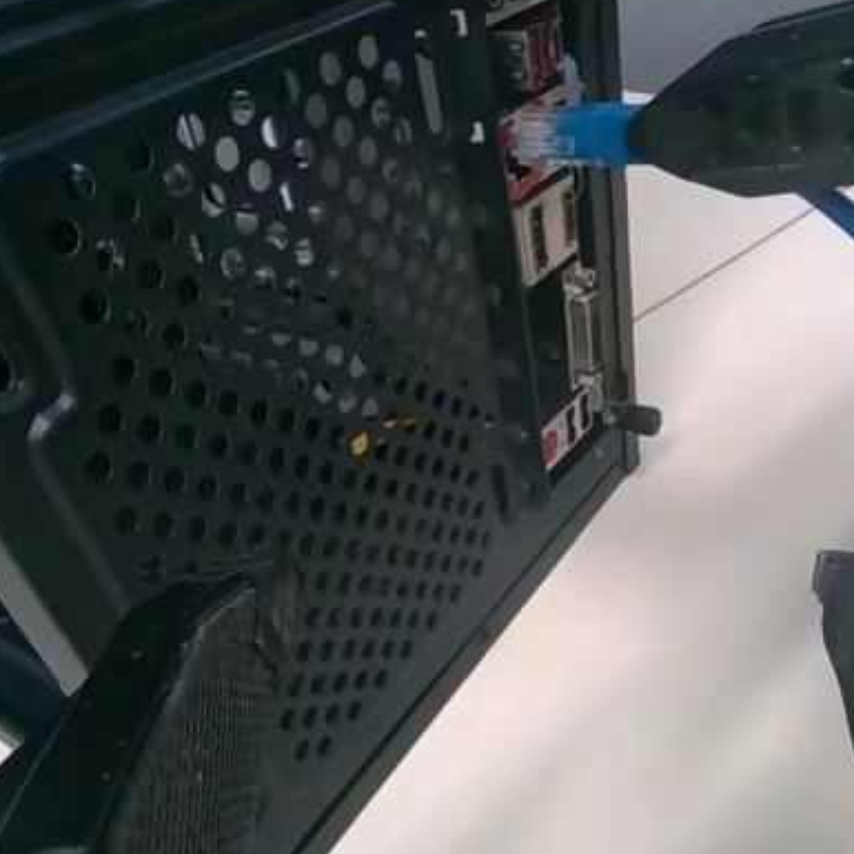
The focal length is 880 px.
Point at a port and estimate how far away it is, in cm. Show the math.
Location: (546, 236)
Edges: (543, 190), (547, 274)
Size in pixels = sqrt((547 - 543)^2 + (274 - 190)^2) = 84 px
Real size ≈ 2.1 cm
Distance from the camera = focal length * real size / size in pixels = 880 * 2.1 / 84 = 22.0 cm
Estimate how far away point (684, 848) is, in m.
0.201
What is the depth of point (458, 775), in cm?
22.6
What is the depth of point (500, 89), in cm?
19.3
